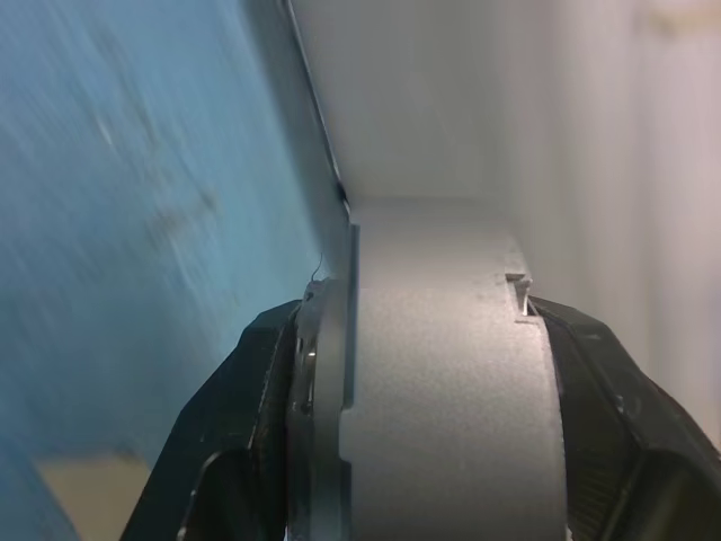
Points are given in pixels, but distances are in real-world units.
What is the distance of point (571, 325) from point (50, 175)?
143mm

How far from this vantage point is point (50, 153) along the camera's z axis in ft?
0.427

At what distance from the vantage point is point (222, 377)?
0.223 ft

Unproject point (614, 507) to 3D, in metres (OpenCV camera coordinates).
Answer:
(0.035, 0.032, 0.061)

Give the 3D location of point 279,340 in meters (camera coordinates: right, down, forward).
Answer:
(-0.014, 0.011, 0.075)

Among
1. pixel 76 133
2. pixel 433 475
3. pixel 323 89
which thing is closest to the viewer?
pixel 433 475

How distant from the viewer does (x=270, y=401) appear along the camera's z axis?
6.5 cm

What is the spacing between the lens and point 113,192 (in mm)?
155

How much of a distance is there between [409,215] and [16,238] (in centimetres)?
10.3

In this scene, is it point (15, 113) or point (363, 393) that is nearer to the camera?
point (363, 393)

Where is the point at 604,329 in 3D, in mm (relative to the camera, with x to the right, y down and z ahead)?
(40, 9, 74)

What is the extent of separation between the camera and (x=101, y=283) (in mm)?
139

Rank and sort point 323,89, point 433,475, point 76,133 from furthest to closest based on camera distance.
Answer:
point 323,89, point 76,133, point 433,475

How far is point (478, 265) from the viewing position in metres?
0.073

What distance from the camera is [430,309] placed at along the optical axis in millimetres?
67

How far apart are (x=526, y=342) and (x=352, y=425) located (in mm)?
28

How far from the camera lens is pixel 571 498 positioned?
0.068 meters

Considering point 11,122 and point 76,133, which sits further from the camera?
point 76,133

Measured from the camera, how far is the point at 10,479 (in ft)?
0.311

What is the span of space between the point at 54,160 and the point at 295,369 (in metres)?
0.113

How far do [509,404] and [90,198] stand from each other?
14.3 centimetres

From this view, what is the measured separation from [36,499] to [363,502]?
8.7 cm

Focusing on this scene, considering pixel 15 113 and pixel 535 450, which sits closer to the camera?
pixel 535 450
